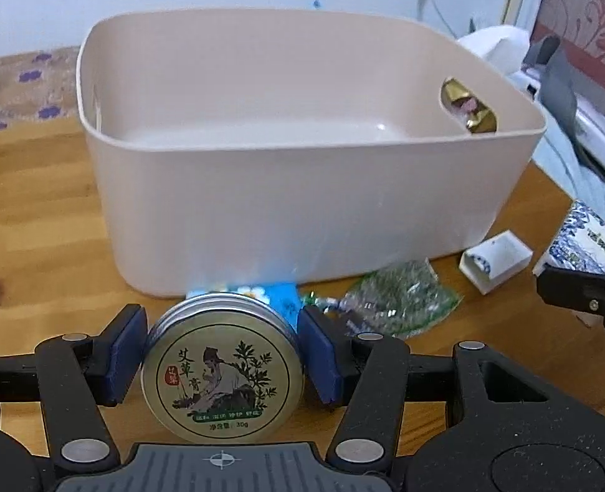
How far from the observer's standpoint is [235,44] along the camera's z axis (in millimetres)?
353

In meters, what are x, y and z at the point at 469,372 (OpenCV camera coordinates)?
(0.034, 0.026, 0.088)

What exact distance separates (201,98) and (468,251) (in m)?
0.249

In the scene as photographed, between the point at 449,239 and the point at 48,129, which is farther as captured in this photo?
the point at 48,129

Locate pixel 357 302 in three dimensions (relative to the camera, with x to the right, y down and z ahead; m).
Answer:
(0.034, 0.034, 0.277)

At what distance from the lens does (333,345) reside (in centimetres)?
11.4

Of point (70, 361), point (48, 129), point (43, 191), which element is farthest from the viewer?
point (48, 129)

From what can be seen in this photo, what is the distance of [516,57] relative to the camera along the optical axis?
17.18 inches

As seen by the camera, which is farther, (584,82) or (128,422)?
(584,82)

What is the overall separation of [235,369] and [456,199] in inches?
7.52

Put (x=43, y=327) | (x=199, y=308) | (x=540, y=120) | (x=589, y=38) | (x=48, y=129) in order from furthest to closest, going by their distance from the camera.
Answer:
1. (x=589, y=38)
2. (x=48, y=129)
3. (x=540, y=120)
4. (x=43, y=327)
5. (x=199, y=308)

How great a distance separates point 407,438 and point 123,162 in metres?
0.202

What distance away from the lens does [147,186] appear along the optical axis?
194 millimetres

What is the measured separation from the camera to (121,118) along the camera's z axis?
1.149 feet

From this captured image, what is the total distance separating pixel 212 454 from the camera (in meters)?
0.063

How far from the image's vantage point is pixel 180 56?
34.2 cm

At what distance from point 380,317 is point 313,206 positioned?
0.081 metres

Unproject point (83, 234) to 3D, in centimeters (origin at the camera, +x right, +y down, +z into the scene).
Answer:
(-15.0, -0.7, 29.6)

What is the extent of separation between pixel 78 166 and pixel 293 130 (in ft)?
0.640

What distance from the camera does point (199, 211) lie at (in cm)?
21.2

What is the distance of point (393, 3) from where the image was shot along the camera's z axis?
692 mm

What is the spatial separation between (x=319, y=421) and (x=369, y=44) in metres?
0.321

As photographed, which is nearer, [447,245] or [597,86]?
[447,245]
